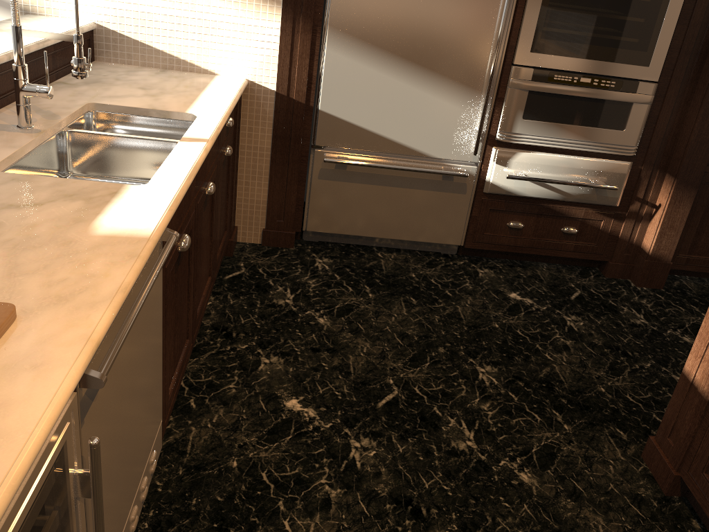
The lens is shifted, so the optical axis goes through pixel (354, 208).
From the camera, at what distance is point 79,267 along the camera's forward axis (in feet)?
4.09

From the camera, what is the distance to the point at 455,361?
2.63 meters

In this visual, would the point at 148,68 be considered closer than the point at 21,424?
No

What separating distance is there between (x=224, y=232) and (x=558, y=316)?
5.67ft

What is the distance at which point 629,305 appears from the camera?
10.7 ft

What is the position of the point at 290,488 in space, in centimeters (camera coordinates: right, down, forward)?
(-20, 88, 192)

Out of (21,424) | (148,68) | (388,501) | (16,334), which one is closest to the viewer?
(21,424)

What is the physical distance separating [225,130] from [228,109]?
173mm

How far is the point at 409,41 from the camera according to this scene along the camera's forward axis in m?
2.99

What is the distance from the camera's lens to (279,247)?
133 inches

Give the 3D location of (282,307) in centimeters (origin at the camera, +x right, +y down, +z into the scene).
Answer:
(-34, 46, 284)

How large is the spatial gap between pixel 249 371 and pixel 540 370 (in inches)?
48.9

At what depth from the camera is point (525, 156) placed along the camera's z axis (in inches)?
127

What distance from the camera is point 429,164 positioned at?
3.25m

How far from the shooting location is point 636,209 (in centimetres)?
340

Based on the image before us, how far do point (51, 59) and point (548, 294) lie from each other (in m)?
2.63

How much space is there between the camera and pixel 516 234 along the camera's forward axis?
3.45 metres

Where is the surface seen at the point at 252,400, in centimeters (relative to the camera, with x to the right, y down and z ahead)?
(-38, 71, 226)

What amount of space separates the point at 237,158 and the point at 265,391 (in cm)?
127

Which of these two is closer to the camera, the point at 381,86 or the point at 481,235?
the point at 381,86

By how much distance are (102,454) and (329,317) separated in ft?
5.25

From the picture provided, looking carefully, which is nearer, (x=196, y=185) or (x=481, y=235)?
(x=196, y=185)

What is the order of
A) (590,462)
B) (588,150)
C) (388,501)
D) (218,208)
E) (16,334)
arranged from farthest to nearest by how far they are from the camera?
(588,150) → (218,208) → (590,462) → (388,501) → (16,334)
